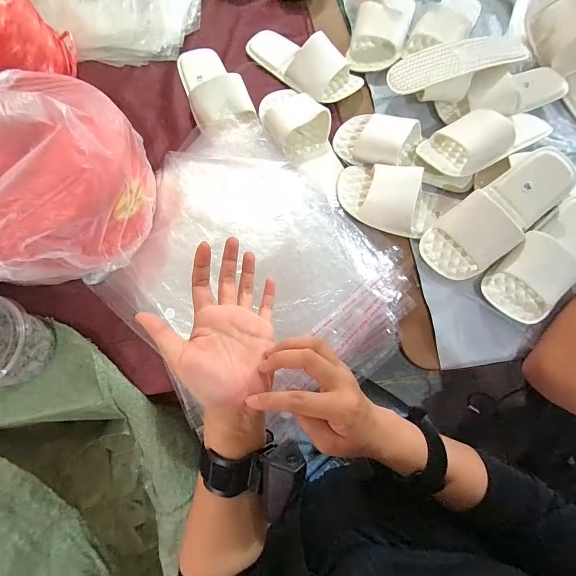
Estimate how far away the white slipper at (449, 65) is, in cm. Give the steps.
Edge pixels: (386, 81), (520, 41)
Real span across the view ≈ 23.7 cm
Span in pixels = √((520 − 386)² + (81 − 41)²) = 140 px
Focal length ≈ 310 px
Distance = focal length × real span / span in pixels = 310 × 23.7 / 140 = 52.5 cm
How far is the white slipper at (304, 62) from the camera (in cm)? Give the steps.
Edge pixels: (263, 30), (351, 95)
Real span across the view ≈ 19.7 cm
Span in pixels = √((351 − 263)² + (95 − 30)²) = 109 px
Distance = focal length × real span / span in pixels = 310 × 19.7 / 109 = 56.0 cm
